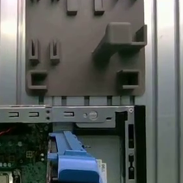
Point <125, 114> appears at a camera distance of 29.1 cm.
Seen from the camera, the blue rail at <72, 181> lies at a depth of 10.7 cm.
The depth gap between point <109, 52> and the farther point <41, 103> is 6.6 cm.
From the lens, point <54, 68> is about 44.3 cm away.
